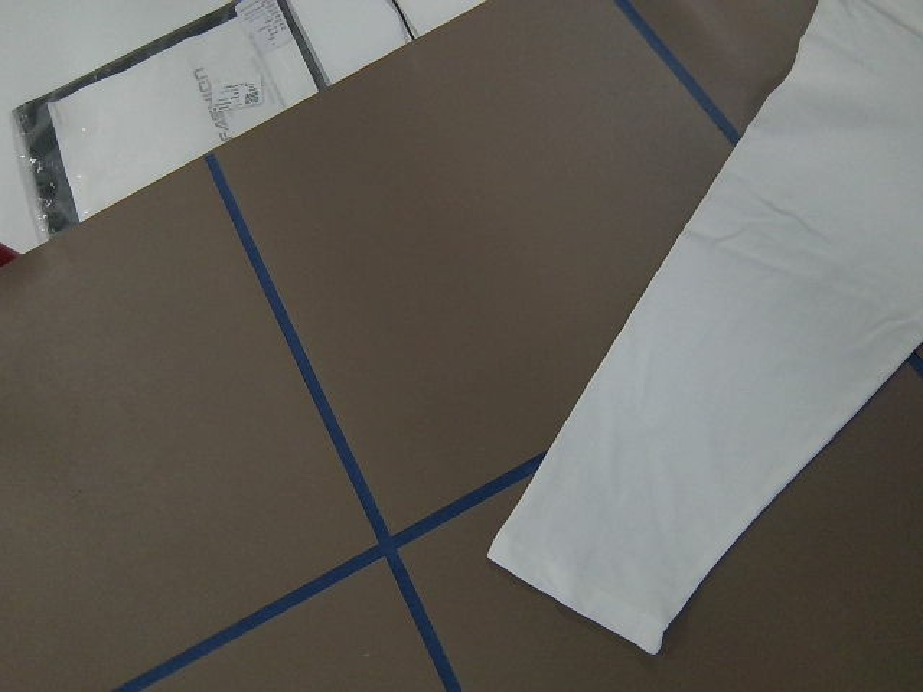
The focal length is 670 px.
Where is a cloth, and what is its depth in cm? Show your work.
Location: (780, 310)
Edges: (668, 258), (879, 386)
Apparent size = sqrt((879 - 668)**2 + (386 - 258)**2) = 247 px
True size ~ 17.5 cm
Distance = focal length * true size / apparent size = 670 * 17.5 / 247 = 47.5 cm
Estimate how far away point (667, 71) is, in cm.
58.2
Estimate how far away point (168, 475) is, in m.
0.538
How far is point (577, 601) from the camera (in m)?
0.464
